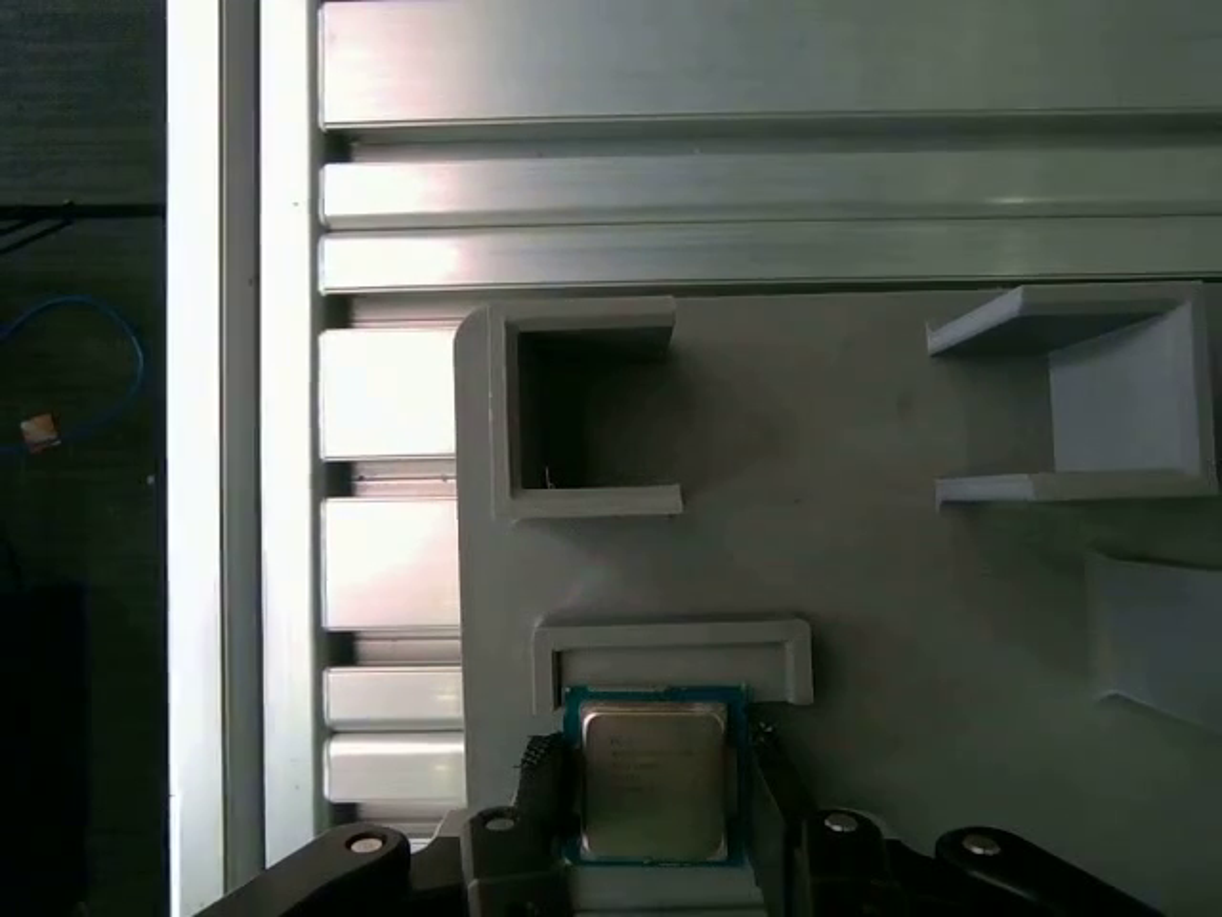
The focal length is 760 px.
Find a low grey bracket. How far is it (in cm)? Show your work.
Pixel: (757, 654)
Edges: (534, 669), (811, 661)
Apparent span = sqrt((811 - 534)^2 + (669 - 661)^2) = 277 px
True span ≈ 5.8 cm
Depth = focal length * true span / apparent span = 760 * 5.8 / 277 = 15.9 cm
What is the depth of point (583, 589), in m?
0.169
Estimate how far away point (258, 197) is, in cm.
18.2
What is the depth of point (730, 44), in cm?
17.9
